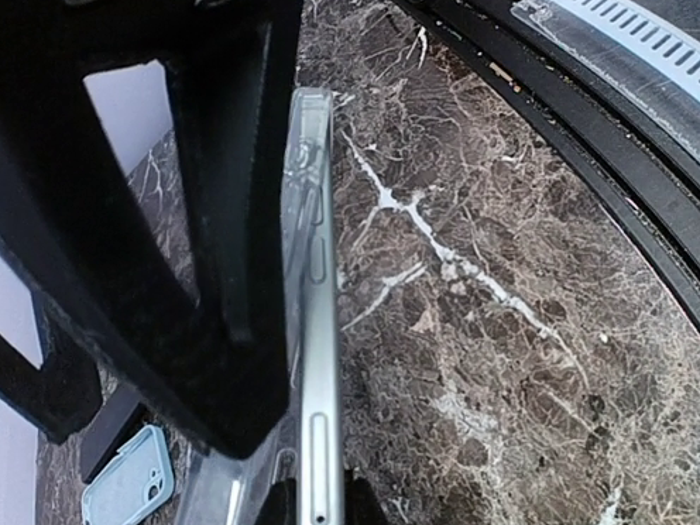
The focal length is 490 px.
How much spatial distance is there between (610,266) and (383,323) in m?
0.142

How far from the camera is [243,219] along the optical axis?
0.214 ft

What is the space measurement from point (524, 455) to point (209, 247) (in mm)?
209

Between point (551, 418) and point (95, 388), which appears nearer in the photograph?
point (95, 388)

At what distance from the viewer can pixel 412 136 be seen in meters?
0.359

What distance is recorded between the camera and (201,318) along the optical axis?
2.22 inches

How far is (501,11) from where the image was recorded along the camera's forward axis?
0.353 metres

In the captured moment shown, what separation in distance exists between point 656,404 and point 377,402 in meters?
0.158

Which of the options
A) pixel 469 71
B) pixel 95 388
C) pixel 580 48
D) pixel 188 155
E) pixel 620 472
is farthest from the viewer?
pixel 469 71

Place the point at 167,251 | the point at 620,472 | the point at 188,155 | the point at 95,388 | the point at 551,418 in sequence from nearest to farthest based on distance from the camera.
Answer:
the point at 188,155, the point at 95,388, the point at 620,472, the point at 551,418, the point at 167,251

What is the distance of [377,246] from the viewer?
1.101ft

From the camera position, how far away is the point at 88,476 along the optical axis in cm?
40.5

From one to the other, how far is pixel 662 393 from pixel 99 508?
0.475 meters

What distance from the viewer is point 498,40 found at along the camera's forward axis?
0.344 metres

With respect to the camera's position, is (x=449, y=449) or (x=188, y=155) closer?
(x=188, y=155)

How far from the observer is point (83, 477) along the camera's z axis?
40.8 centimetres

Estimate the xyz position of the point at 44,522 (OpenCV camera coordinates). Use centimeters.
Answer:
(-37.3, 33.4, 46.0)

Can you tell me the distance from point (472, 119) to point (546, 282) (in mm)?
140

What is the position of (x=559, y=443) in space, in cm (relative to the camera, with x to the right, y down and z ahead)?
(10.2, 8.8, 20.9)

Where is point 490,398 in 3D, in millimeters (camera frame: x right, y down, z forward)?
(74, 71, 241)

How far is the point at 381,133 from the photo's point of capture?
383 millimetres

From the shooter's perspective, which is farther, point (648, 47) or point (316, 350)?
point (648, 47)

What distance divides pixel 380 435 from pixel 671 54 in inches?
11.74
